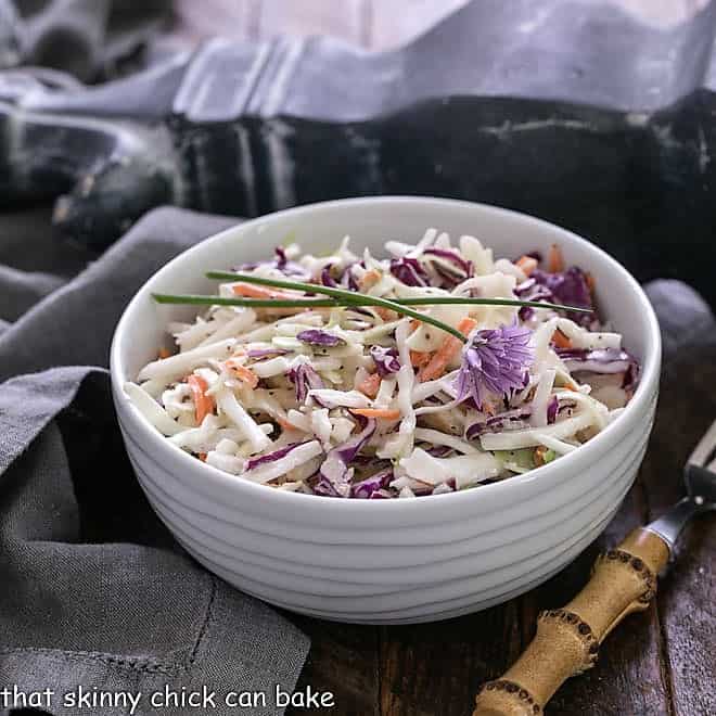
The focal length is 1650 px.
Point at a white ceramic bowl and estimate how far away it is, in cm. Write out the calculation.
Position in the image: (390, 532)
Edge pixels: (129, 449), (641, 449)
Apparent size = 641 - 129 = 512 px
Physical size ≈ 13.7 cm
Distance from the camera = focal length × physical size / apparent size = 1650 × 13.7 / 512 = 44.2 cm
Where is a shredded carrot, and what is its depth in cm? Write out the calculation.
Position in the image: (445, 353)
Edge pixels: (421, 382), (473, 319)
Apparent size = √((473 - 421)² + (382 - 319)²) = 82 px
Physical size ≈ 2.3 cm
Distance from the camera = focal length × physical size / apparent size = 1650 × 2.3 / 82 = 46.3 cm
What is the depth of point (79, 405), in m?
0.512
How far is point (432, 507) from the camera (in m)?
0.422
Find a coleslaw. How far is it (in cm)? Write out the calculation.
Position in the image: (390, 372)
Edge pixels: (129, 394), (628, 355)
Apparent size = √((628 - 129)² + (394 - 355)²) = 501 px
Physical size ≈ 14.2 cm
Distance from the camera = focal length × physical size / apparent size = 1650 × 14.2 / 501 = 46.8 cm
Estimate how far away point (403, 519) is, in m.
0.422
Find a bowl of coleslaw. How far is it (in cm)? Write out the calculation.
Position in the image: (388, 406)
Edge pixels: (119, 419), (657, 388)
Apparent size = √((657 - 119)² + (419 - 388)²) = 539 px
Physical size ≈ 15.0 cm
Distance from the camera = focal length × physical size / apparent size = 1650 × 15.0 / 539 = 45.9 cm
